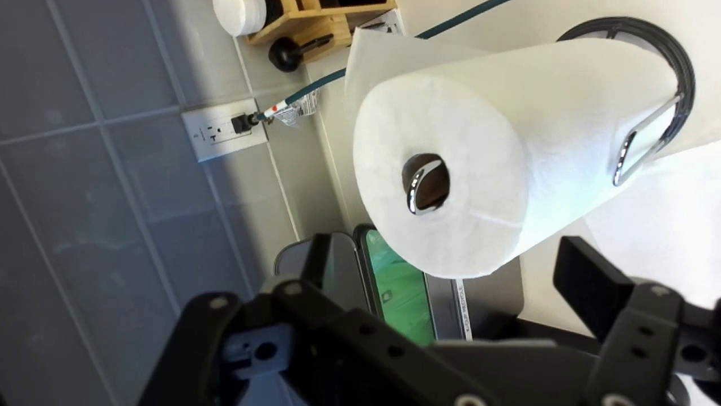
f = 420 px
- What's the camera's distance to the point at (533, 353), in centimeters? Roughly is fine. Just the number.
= 9
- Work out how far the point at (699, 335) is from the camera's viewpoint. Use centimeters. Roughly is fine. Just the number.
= 11
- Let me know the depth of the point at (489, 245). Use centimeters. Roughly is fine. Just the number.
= 26
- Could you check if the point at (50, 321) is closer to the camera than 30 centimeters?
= no
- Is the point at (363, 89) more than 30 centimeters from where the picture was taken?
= yes
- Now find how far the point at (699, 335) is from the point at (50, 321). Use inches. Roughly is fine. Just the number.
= 23
